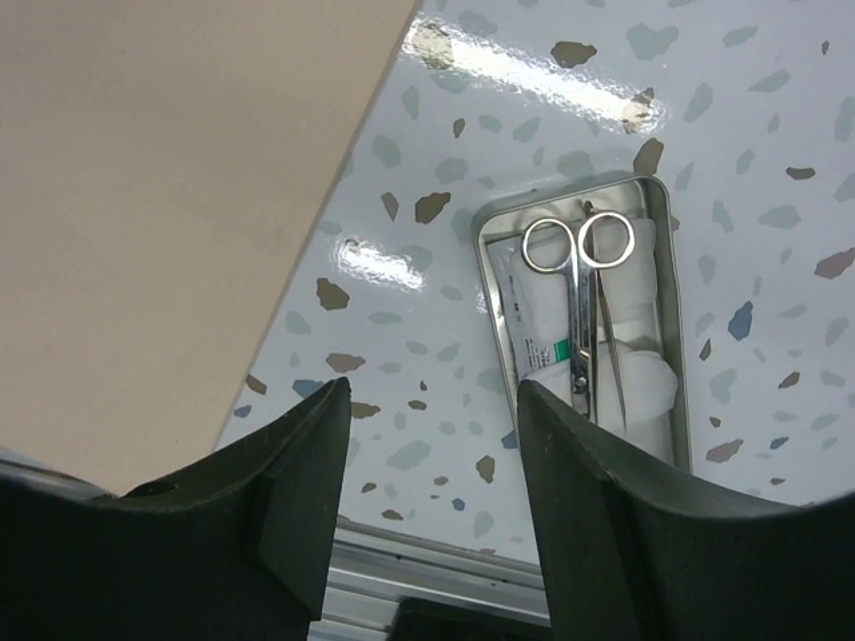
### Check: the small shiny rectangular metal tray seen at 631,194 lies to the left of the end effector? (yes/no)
no

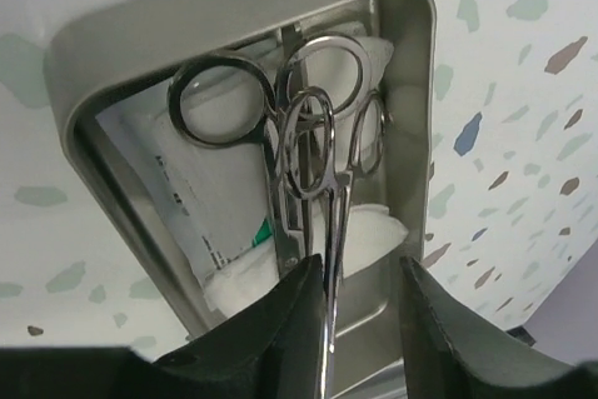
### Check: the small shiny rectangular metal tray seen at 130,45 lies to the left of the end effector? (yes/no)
yes

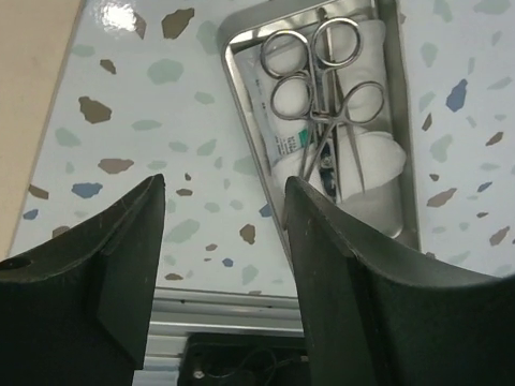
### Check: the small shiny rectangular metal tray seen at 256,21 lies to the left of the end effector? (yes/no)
no

